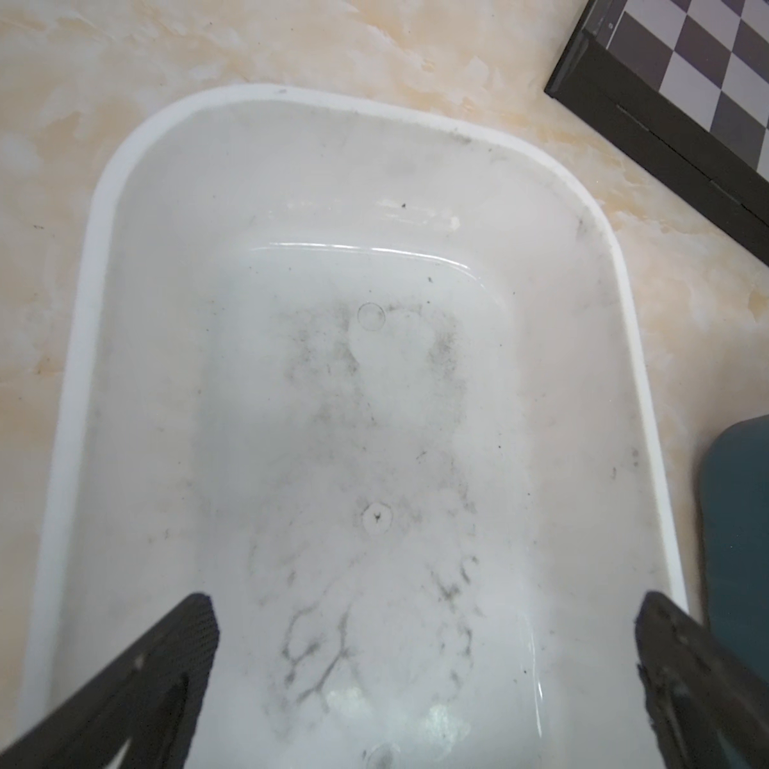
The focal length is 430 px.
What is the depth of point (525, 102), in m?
0.250
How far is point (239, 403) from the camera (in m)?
0.166
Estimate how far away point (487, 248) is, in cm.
20.5
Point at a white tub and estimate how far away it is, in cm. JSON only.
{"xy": [284, 200], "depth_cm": 16.8}
